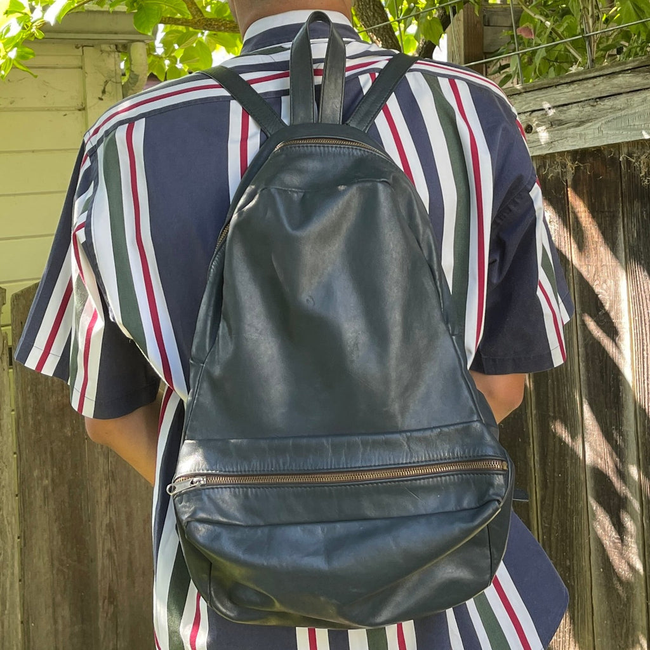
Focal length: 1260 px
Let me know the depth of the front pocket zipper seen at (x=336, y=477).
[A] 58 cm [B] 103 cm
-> [B]
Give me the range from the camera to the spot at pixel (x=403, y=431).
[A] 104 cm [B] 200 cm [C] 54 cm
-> [A]
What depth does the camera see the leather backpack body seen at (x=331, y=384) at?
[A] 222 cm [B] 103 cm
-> [B]
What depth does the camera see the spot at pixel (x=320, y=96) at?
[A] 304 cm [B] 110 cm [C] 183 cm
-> [B]
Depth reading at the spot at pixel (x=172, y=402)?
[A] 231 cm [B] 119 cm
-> [B]
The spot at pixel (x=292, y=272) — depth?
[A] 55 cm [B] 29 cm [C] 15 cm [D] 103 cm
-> [D]
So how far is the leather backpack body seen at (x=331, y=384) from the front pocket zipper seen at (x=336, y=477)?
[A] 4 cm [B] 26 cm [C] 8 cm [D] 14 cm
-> [C]
